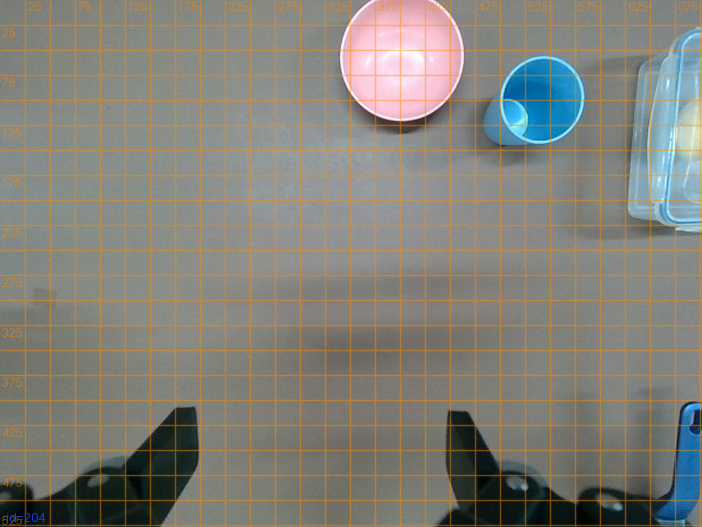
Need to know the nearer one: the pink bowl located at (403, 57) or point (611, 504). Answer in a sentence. The pink bowl located at (403, 57) and point (611, 504) differ in depth, and the closer of them is point (611, 504).
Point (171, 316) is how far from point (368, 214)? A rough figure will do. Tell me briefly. Between point (368, 214) and point (171, 316), the distance is 0.29 m.
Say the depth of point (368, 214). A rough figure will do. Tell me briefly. The scene depth at point (368, 214) is 0.54 m.
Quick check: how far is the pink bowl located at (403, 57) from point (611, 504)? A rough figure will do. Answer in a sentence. The segment joining the pink bowl located at (403, 57) and point (611, 504) has a length of 0.50 m.
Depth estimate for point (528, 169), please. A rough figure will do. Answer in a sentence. By my estimate, point (528, 169) is 0.53 m from the camera.
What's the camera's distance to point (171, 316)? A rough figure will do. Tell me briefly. The distance between the lens and point (171, 316) is 0.56 m.
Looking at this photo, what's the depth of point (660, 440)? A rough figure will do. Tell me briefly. Point (660, 440) appears at a camera distance of 0.57 m.
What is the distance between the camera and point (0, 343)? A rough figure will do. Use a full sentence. The distance between the camera and point (0, 343) comes out to 0.57 m.
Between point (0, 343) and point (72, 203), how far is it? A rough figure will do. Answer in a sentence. Measured point to point, point (72, 203) and point (0, 343) are 0.22 m apart.
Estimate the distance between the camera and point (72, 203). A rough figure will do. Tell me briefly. Point (72, 203) is at a depth of 0.54 m.
